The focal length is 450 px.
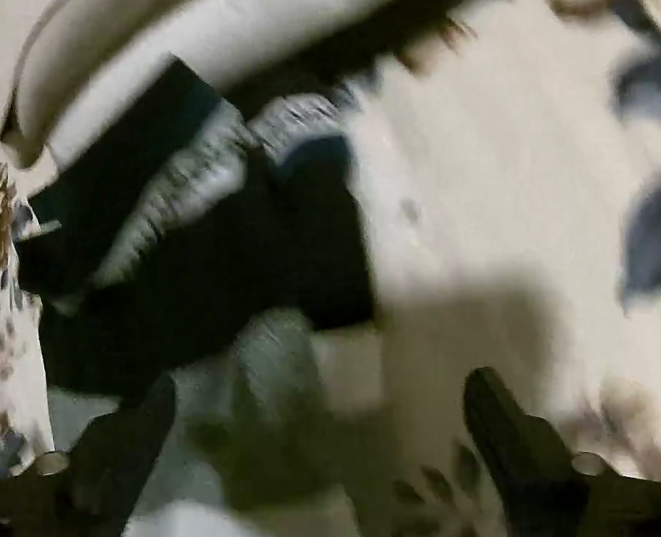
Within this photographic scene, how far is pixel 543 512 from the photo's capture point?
0.207ft

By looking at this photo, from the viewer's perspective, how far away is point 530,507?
0.07 meters

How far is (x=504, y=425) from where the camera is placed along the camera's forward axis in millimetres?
81

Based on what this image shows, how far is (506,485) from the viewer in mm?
73
